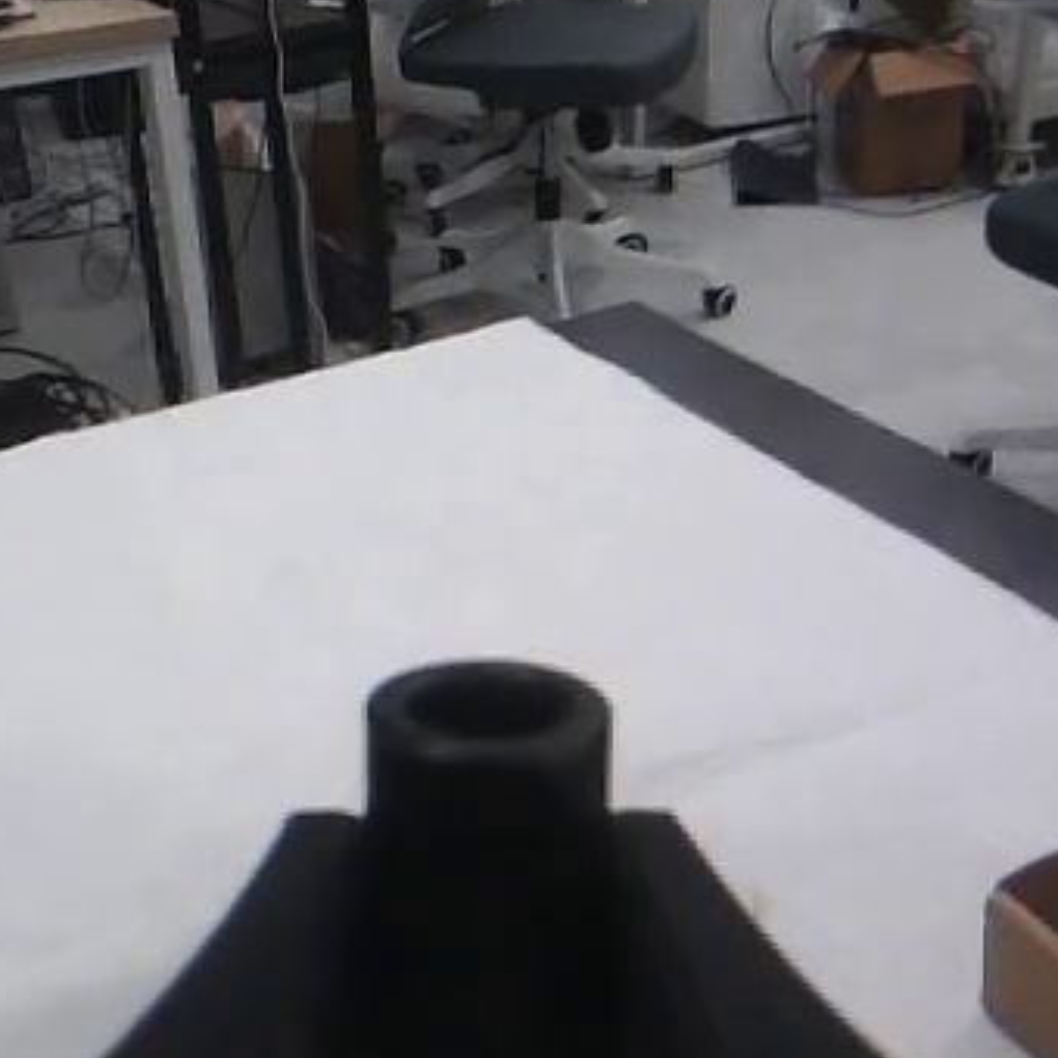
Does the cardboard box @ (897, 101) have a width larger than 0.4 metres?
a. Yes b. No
b
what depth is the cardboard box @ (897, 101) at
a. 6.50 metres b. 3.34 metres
b
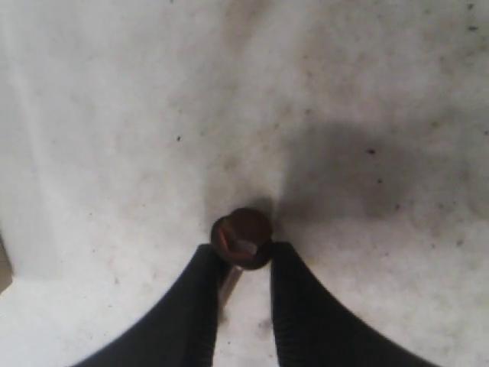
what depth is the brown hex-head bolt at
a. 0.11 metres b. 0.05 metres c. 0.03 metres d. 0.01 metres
a
